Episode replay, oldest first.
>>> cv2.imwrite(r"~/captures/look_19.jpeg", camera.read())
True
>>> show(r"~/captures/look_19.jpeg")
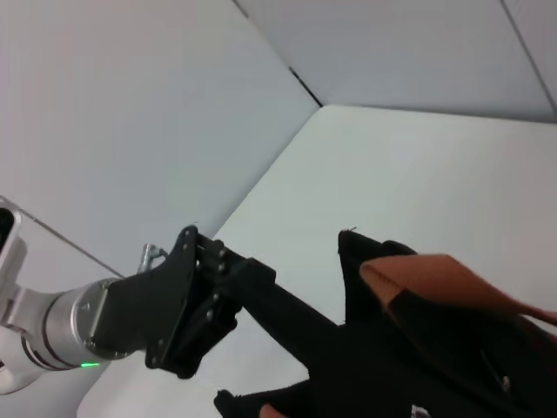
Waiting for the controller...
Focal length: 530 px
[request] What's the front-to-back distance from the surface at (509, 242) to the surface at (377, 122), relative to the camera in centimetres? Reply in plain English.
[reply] It's 26.3 centimetres farther away.
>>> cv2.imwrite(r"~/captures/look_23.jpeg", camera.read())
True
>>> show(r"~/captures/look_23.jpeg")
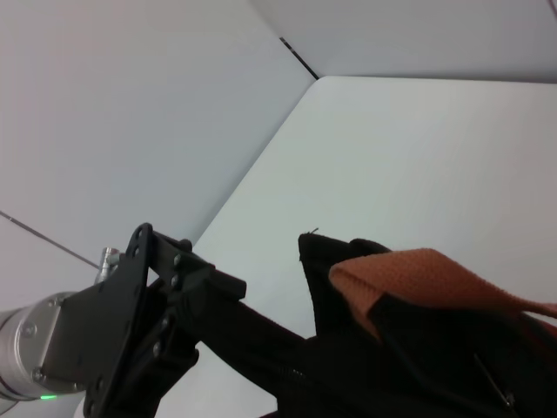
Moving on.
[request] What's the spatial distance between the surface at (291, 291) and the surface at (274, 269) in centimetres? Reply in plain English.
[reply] That's roughly 4.6 centimetres.
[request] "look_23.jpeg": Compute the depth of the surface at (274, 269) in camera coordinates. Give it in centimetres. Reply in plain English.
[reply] It's roughly 59.6 centimetres from the lens.
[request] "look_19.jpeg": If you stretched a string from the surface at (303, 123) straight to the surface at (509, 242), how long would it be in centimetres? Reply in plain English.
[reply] It's about 47.4 centimetres.
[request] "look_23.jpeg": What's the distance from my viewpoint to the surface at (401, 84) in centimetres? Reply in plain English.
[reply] Maybe 63.7 centimetres.
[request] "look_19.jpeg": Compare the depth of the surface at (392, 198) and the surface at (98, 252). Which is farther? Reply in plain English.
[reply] The surface at (98, 252) is further.
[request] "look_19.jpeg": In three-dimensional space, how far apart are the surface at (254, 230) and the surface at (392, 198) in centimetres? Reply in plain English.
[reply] About 22.9 centimetres apart.
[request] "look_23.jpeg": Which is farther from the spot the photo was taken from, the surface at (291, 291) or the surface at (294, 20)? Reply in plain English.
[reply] The surface at (294, 20) is deeper.
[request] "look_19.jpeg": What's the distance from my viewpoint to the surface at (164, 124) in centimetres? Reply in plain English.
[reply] Maybe 76.7 centimetres.
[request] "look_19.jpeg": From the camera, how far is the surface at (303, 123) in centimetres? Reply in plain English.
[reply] 88.4 centimetres.
